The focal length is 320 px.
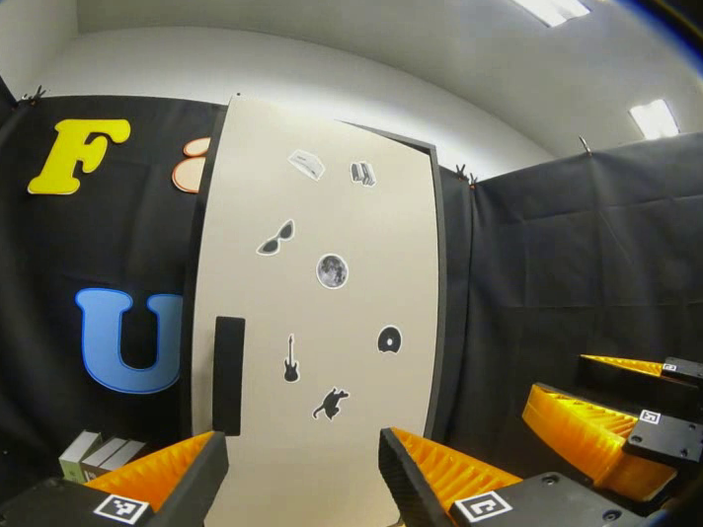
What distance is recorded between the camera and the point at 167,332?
0.34 meters

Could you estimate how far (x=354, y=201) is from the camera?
0.28 metres

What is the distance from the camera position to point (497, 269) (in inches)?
23.19

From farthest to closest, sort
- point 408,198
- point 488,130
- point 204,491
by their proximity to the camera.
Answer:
point 488,130 > point 408,198 > point 204,491

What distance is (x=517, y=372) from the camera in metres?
0.50

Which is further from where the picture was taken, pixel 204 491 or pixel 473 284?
pixel 473 284

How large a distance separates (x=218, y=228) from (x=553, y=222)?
1.858 ft

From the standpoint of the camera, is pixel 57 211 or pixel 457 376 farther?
pixel 457 376

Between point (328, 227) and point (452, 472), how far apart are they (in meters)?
0.22

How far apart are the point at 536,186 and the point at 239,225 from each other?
578 mm

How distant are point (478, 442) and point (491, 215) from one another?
0.52 m

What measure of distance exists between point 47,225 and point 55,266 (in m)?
0.07

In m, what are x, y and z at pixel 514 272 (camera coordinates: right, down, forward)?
(0.320, 0.015, 0.559)

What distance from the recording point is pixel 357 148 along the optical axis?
0.951 feet

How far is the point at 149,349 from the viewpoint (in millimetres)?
323

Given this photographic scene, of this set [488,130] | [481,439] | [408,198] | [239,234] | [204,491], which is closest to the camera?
[204,491]

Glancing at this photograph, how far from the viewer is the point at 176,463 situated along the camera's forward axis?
80mm

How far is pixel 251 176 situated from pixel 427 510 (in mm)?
255

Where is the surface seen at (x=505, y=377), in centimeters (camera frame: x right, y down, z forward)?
(29.9, 23.3, 51.4)

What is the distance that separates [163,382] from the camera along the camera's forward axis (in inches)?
12.66

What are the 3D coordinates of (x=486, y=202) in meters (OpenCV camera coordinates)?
(0.296, -0.151, 0.637)

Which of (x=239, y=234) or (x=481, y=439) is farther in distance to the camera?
(x=481, y=439)

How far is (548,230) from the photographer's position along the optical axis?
0.52 meters
